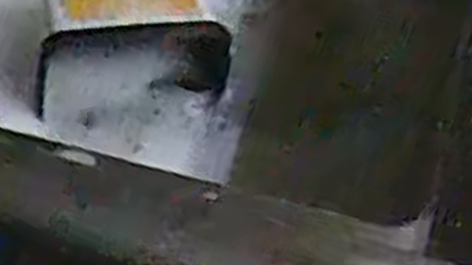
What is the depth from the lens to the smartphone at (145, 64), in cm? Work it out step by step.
Edges: (35, 78), (230, 58)
Physical span across the view ≈ 19.7 cm
Apparent span = √((230 - 35)² + (78 - 58)²) = 196 px
Focal length ≈ 1060 px
Distance from the camera = focal length × physical span / apparent span = 1060 × 19.7 / 196 = 106.5 cm
